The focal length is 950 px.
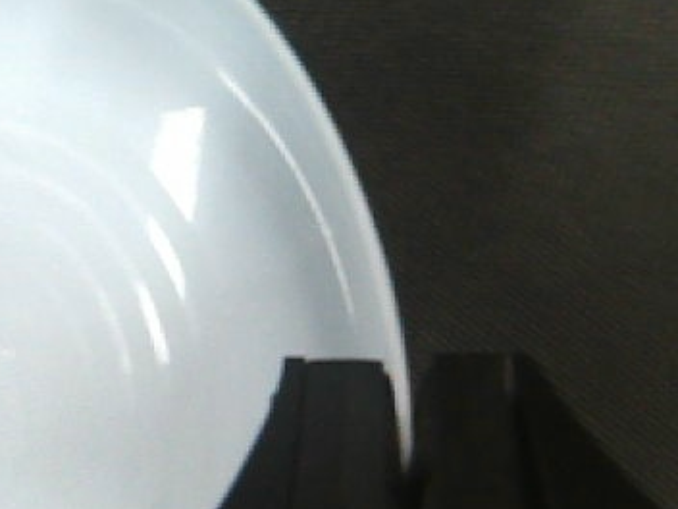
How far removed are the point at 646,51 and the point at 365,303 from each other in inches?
4.23

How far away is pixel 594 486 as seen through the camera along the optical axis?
0.087m

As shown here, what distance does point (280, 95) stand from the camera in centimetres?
15.2

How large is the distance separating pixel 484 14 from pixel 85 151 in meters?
0.101

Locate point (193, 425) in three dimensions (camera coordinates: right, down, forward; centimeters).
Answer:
(-2.3, 2.7, 15.7)

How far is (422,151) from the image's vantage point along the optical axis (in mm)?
215

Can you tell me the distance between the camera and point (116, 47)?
15.7 cm

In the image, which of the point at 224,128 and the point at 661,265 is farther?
the point at 661,265

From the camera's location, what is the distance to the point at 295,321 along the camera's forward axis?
0.491 ft

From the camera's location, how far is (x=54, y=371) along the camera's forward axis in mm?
164

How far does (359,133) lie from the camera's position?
0.710 ft

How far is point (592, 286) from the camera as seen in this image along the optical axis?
20.9 centimetres

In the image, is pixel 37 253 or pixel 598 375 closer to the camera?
pixel 37 253

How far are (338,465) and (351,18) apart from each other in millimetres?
147

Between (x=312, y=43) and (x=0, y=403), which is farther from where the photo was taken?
(x=312, y=43)

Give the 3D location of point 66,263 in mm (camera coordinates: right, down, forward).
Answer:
(-45, 1, 164)

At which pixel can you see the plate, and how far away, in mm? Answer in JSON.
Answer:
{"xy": [14, 270], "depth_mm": 165}

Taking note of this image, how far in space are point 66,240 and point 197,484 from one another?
0.046m
